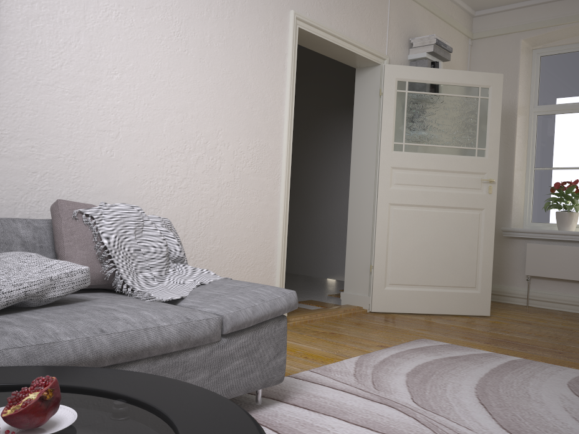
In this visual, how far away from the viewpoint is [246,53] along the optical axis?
3645mm

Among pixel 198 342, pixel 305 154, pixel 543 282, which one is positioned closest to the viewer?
pixel 198 342

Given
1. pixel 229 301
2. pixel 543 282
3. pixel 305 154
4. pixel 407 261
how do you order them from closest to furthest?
pixel 229 301
pixel 407 261
pixel 543 282
pixel 305 154

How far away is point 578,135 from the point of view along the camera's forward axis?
18.9 feet

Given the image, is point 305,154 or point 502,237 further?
point 305,154

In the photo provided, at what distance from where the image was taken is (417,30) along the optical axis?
17.3ft

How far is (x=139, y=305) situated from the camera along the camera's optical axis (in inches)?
79.8

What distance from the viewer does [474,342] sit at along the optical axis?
3.79 metres

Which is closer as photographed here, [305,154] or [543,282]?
[543,282]

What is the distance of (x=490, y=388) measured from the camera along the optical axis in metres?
2.69

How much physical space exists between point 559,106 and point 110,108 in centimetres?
487

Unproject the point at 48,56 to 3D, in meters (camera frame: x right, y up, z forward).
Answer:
(-1.15, 0.77, 2.70)

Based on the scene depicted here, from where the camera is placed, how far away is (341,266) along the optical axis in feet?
23.9

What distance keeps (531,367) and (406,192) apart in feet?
6.58

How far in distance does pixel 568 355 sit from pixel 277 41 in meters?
2.86

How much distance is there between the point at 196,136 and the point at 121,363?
1858mm

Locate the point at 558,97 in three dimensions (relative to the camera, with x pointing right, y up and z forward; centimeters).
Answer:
(294, 131, 591)

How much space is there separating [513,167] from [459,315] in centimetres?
191

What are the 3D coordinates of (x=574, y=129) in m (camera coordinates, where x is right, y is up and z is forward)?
(3.05, 0.93, 5.78)

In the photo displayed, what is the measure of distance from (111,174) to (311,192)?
4879 millimetres

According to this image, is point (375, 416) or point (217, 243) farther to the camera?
point (217, 243)

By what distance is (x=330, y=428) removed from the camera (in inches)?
82.4

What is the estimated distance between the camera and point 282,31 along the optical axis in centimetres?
389
